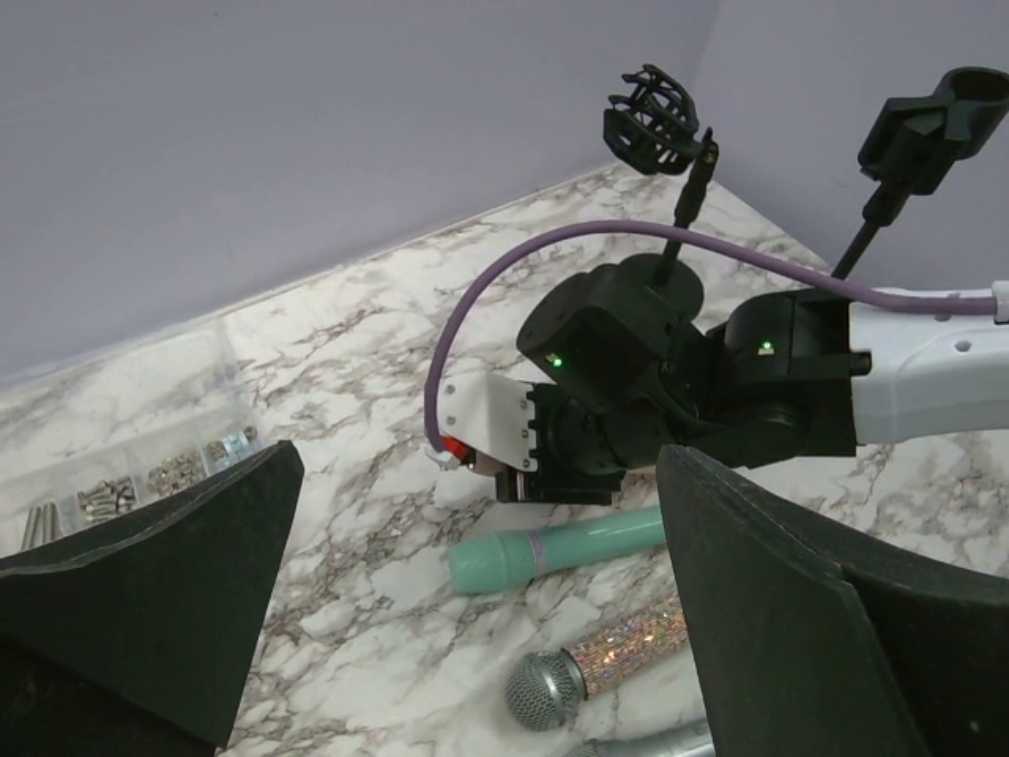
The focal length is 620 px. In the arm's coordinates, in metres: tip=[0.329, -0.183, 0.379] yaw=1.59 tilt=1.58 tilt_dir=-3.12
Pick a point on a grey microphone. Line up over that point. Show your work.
Grey microphone: at (688, 734)
Spot straight below the gripper: (451, 747)
Gap right in the picture: about 0.158 m
Gap up in the picture: about 0.004 m
Picture right, in the arm's axes = (cos(yaw), sin(yaw)) = (cos(1.59), sin(1.59)) = (-0.019, 1.000)
Picture up, in the arm's axes = (-sin(yaw), cos(yaw)) = (-1.000, -0.019)
Move = gap right * picture right + gap up * picture up = 0.158 * (-0.019, 1.000) + 0.004 * (-1.000, -0.019) = (-0.007, 0.158) m
Goal = tip + move = (0.329, -0.183) + (-0.007, 0.158) = (0.322, -0.025) m
Length of the move = sqrt((-0.007)^2 + 0.158^2) = 0.158 m
Already lined up (within 0.02 m)? 0.158 >= 0.02, so no
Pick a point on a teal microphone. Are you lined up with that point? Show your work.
Teal microphone: at (498, 560)
Spot straight below the gripper: (451, 747)
Gap right in the picture: about 0.028 m
Gap up in the picture: about 0.116 m
Picture right, in the arm's axes = (cos(yaw), sin(yaw)) = (cos(1.59), sin(1.59)) = (-0.019, 1.000)
Picture up, in the arm's axes = (-sin(yaw), cos(yaw)) = (-1.000, -0.019)
Move = gap right * picture right + gap up * picture up = 0.028 * (-0.019, 1.000) + 0.116 * (-1.000, -0.019) = (-0.117, 0.026) m
Goal = tip + move = (0.329, -0.183) + (-0.117, 0.026) = (0.212, -0.157) m
Length of the move = sqrt((-0.117)^2 + 0.026^2) = 0.120 m
Lined up (within 0.02 m)? 0.120 >= 0.02, so no
